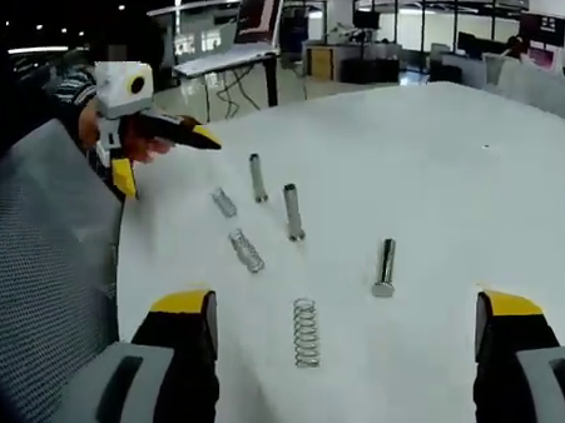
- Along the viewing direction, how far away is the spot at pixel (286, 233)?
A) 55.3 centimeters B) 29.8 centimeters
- B)
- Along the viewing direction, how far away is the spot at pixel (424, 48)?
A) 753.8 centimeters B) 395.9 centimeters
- B)
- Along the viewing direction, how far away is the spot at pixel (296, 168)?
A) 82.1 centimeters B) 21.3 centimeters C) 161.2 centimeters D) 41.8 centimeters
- D)
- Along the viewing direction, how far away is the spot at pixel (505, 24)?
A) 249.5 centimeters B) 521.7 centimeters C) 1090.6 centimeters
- A)
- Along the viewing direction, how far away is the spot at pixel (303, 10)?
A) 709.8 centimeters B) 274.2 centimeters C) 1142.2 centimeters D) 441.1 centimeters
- D)
